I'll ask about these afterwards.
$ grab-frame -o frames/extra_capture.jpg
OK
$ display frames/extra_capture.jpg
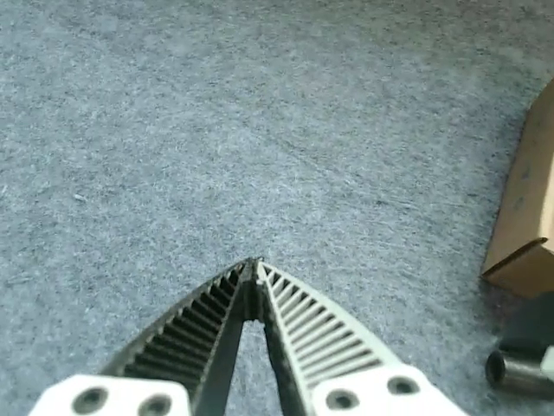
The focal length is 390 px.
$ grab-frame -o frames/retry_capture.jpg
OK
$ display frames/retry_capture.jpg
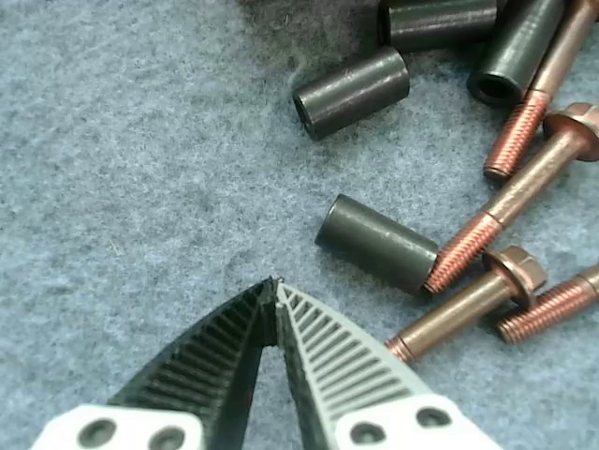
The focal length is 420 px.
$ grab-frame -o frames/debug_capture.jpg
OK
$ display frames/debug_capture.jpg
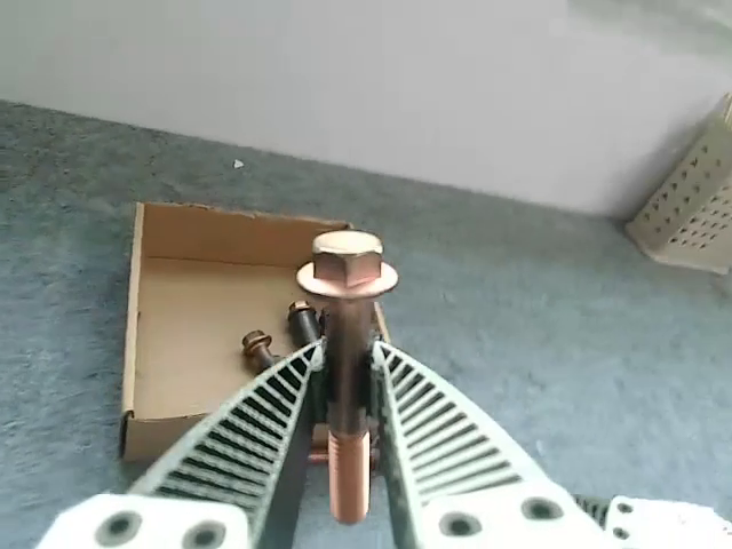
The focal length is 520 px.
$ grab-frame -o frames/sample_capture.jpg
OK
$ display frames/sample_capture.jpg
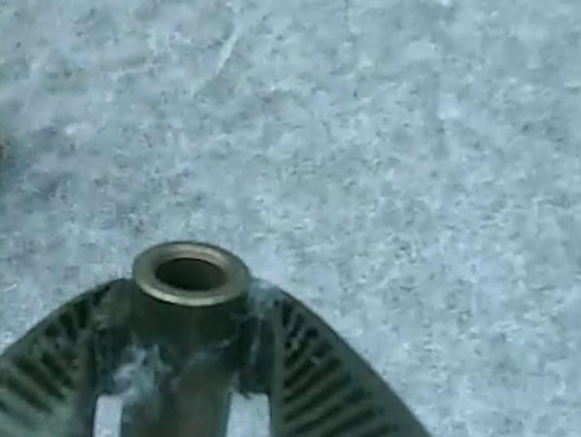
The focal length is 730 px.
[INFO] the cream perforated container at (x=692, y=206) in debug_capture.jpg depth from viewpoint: 62.5 cm
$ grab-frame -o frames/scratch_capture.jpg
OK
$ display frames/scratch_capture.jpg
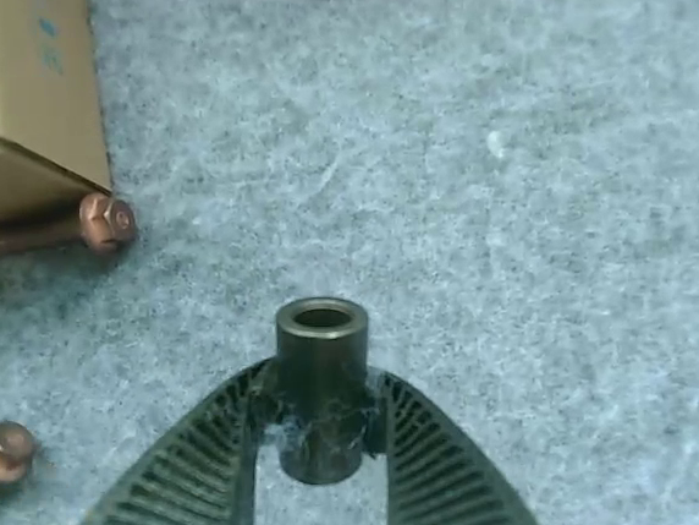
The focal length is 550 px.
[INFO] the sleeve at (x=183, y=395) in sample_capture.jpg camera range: 11.0 cm
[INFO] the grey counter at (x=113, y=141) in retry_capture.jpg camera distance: 14.6 cm
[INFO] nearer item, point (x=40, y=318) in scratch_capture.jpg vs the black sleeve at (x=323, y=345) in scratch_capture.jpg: The black sleeve at (x=323, y=345) in scratch_capture.jpg
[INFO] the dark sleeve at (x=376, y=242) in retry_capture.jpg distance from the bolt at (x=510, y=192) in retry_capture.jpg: 4.4 cm
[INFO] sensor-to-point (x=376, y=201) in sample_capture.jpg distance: 18.0 cm
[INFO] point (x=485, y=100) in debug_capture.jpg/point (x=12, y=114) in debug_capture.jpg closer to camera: Point (x=12, y=114) in debug_capture.jpg
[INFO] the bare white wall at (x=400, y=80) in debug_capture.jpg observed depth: 48.4 cm
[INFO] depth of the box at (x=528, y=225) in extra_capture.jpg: 18.9 cm
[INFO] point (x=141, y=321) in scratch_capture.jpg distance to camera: 18.1 cm
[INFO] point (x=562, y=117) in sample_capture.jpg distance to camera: 17.5 cm
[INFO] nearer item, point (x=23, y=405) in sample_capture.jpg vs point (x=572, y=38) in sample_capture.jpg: Point (x=23, y=405) in sample_capture.jpg
